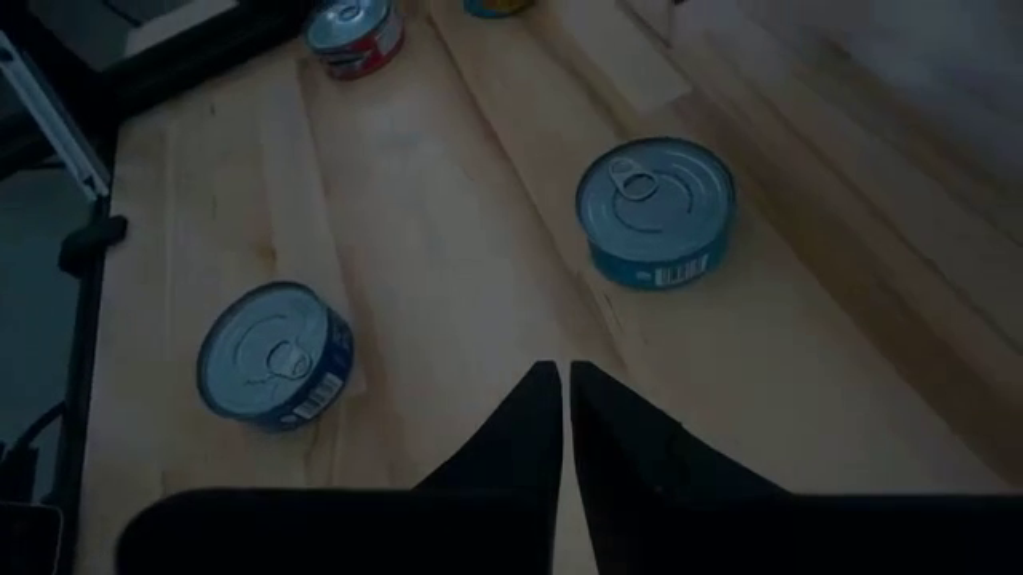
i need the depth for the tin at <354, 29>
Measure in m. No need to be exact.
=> 0.45 meters
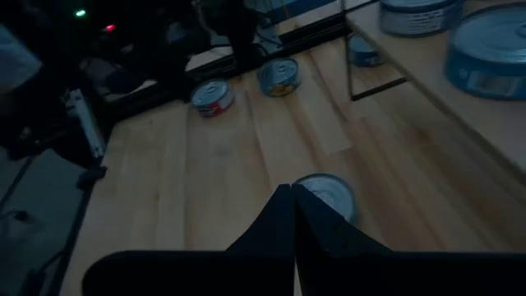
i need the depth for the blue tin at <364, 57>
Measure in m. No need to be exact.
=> 0.49 meters
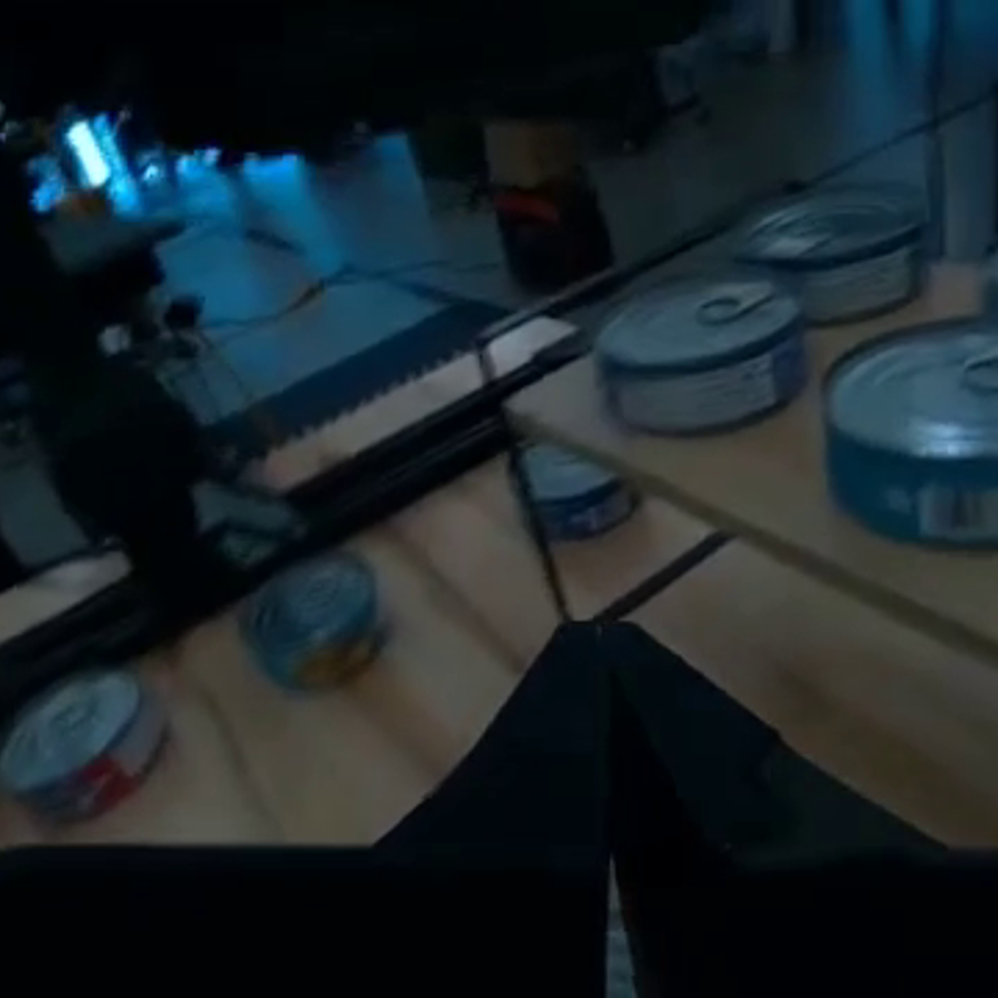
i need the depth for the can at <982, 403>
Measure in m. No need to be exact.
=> 0.26 meters
